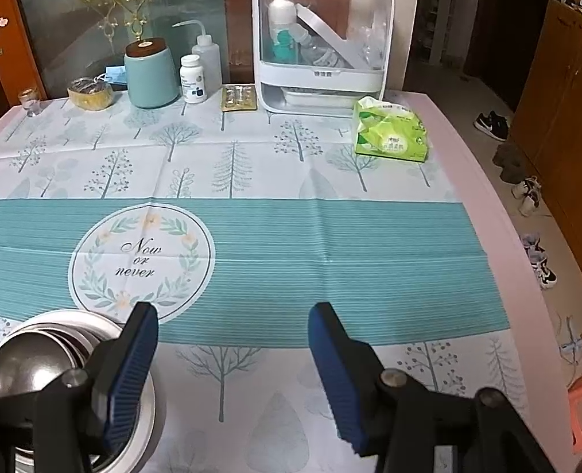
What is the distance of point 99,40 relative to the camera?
66.5 centimetres

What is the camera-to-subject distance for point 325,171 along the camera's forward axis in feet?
1.83

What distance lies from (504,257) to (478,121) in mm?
2094

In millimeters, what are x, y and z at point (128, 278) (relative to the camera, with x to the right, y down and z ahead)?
(-202, 55, 407)

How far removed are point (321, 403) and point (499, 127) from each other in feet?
7.96

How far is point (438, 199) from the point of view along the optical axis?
0.54 m

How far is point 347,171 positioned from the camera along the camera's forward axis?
0.56m

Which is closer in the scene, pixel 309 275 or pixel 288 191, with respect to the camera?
pixel 309 275

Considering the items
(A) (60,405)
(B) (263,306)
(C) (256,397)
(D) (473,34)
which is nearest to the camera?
(A) (60,405)

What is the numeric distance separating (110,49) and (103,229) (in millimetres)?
539

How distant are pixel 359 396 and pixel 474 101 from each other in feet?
9.80

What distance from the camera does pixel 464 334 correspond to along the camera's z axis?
387 millimetres

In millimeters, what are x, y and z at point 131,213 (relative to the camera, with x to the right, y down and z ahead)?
(-233, -32, 475)

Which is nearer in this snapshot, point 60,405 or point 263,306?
point 60,405

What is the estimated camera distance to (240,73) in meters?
0.79

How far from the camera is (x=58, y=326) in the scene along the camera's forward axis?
0.29 metres

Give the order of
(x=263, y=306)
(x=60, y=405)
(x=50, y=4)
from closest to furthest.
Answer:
1. (x=60, y=405)
2. (x=263, y=306)
3. (x=50, y=4)

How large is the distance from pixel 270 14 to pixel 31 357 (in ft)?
2.02

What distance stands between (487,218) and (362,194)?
0.22 metres

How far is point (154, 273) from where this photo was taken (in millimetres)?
414

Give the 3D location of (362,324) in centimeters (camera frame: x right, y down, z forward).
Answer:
(8.5, 10.1, 39.3)

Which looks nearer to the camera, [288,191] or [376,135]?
[288,191]

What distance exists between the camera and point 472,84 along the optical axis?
2672mm
